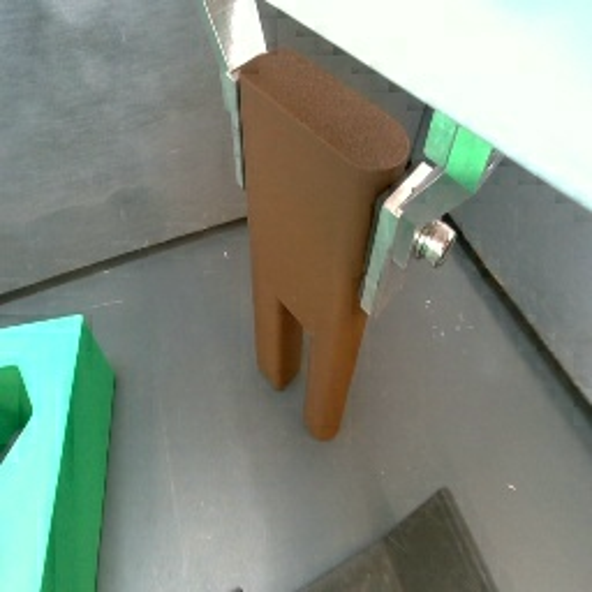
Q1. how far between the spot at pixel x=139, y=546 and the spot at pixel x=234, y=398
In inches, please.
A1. ~3.2 inches

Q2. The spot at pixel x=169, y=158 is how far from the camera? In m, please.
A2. ~0.286 metres

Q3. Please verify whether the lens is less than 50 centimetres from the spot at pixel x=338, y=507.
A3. yes

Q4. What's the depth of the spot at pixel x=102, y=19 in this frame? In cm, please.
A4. ~26.3 centimetres

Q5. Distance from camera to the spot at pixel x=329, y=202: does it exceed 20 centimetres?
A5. no

